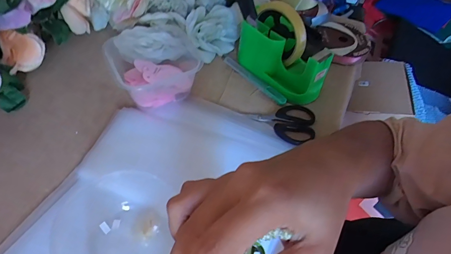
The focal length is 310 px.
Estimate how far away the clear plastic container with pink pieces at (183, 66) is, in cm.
45.0
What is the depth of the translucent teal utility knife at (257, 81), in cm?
47.5
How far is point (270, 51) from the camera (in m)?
0.43
